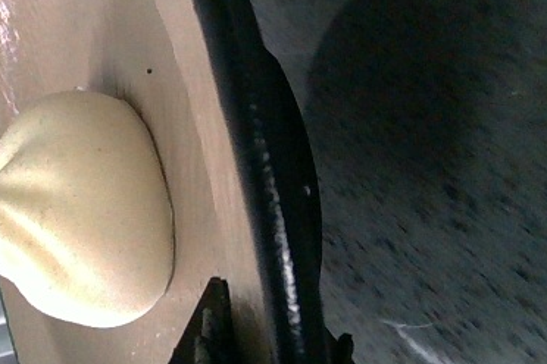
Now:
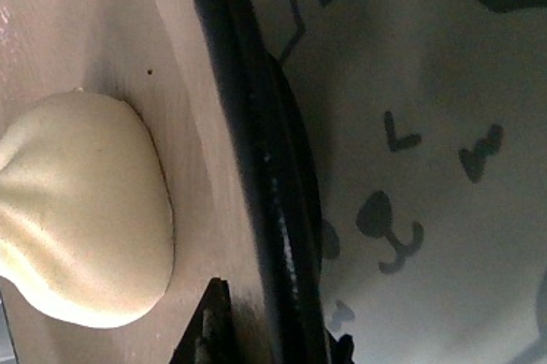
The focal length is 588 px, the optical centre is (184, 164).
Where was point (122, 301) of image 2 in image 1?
moved
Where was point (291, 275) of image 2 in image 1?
on the gripper
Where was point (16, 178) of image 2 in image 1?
moved
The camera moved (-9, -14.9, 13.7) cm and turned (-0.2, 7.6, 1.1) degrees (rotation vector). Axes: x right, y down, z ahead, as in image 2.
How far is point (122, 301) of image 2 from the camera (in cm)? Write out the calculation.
In image 1: it moved, so can't triangulate
Estimated depth ≈ 13.9 cm
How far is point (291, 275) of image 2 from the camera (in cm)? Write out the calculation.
In image 1: it moves with the camera, so can't triangulate
Estimated depth ≈ 5.8 cm
